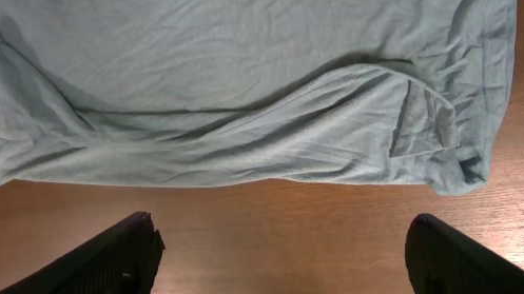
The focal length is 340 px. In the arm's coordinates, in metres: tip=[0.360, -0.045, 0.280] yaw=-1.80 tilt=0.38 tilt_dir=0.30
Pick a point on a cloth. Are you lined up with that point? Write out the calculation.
Cloth: pixel (166, 67)
Where the gripper would land: (335, 142)
Error right in the picture ≈ -0.199 m
Error up in the picture ≈ 0.084 m
Picture right, in the arm's axes = (cos(yaw), sin(yaw)) = (cos(-1.80), sin(-1.80)) = (-0.227, -0.974)
Picture up, in the arm's axes = (-sin(yaw), cos(yaw)) = (0.974, -0.227)
Move = error right × picture right + error up × picture up = -0.199 × (-0.227, -0.974) + 0.084 × (0.974, -0.227) = (0.127, 0.175) m
Target = tip + move = (0.360, -0.045) + (0.127, 0.175) = (0.487, 0.130) m
Distance to move = √(0.127² + 0.175²) = 0.216 m
Lined up (within 0.02 m)? 0.216 ≥ 0.02, so no
